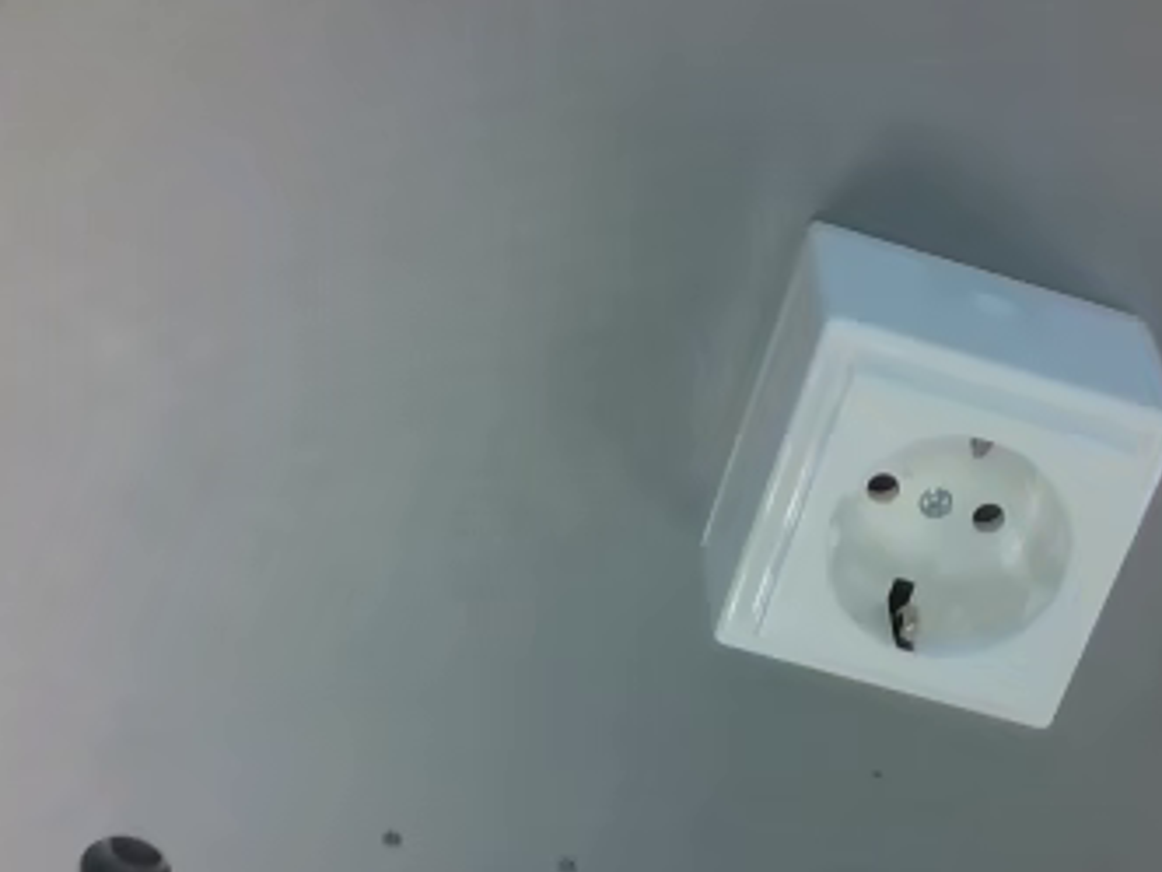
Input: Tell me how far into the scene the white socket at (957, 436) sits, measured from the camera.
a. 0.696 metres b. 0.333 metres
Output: b. 0.333 metres
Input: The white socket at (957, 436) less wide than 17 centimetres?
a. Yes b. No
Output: a. Yes
